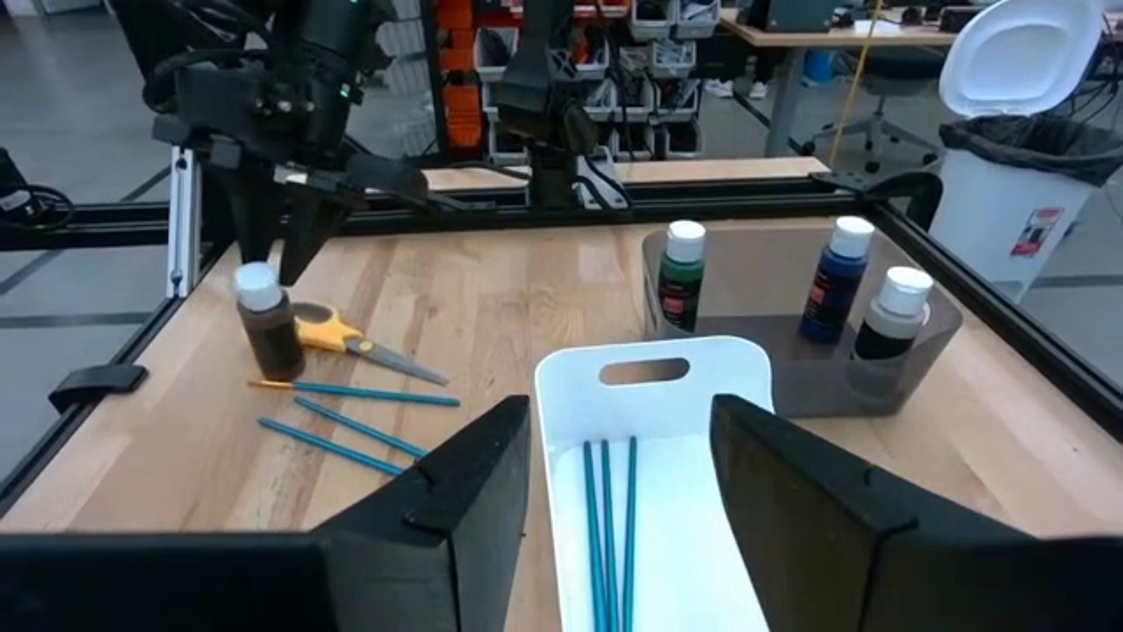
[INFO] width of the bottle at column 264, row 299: 3.4 cm.
